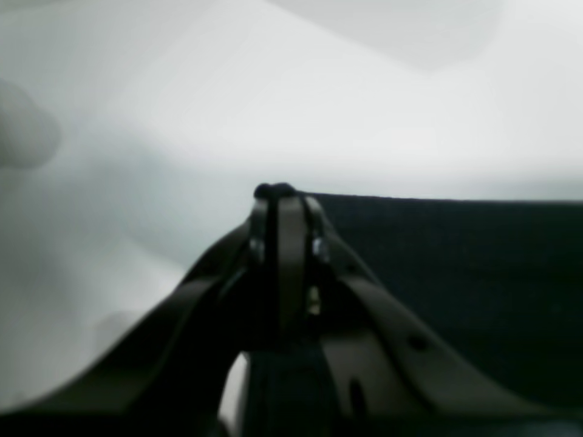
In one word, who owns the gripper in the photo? Unknown
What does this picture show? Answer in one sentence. A dark gripper reaches in from the bottom of the picture, in front of a pale surface and a large dark area on the right.
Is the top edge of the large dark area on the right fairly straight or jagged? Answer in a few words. Fairly straight
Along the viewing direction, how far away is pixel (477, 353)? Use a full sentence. Seen from the camera, pixel (477, 353) lies at a depth of 176 millimetres.
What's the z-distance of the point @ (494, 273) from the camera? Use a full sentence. Along the camera's viewing axis, the point @ (494, 273) is 183 millimetres out.
